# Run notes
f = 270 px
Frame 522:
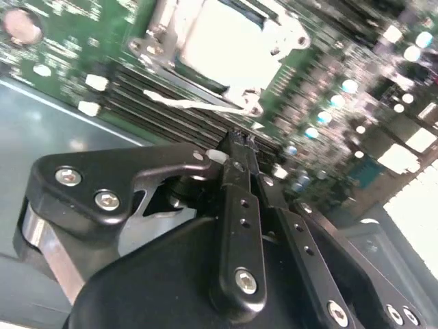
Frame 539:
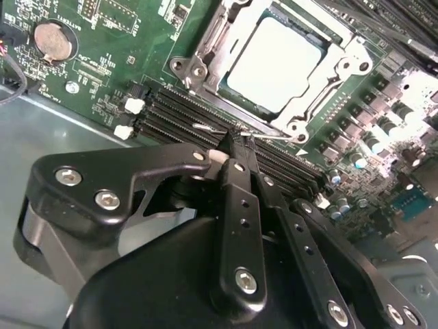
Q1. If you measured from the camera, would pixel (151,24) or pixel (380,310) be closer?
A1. pixel (380,310)

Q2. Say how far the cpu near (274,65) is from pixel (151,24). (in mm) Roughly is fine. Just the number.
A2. 72

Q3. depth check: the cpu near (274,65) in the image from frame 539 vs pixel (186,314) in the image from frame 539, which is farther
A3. cpu near (274,65) in the image from frame 539

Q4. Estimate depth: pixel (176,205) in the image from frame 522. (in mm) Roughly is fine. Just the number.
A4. 108

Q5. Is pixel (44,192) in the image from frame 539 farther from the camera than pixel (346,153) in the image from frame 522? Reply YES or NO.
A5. NO.

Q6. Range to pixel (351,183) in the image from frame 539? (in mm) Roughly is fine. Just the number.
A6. 208

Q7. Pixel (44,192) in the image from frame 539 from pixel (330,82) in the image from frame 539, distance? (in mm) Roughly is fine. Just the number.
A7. 155

